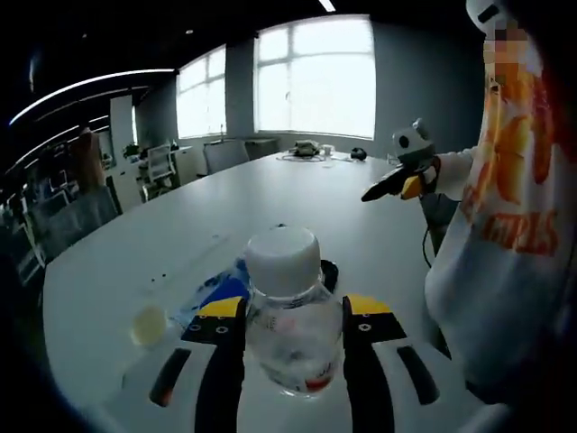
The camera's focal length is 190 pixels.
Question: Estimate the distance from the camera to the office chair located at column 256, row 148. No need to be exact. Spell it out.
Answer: Two hundred thirty centimetres.

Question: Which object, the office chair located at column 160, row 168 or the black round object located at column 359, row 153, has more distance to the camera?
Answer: The office chair.

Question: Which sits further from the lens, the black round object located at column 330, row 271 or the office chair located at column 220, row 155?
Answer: The office chair.

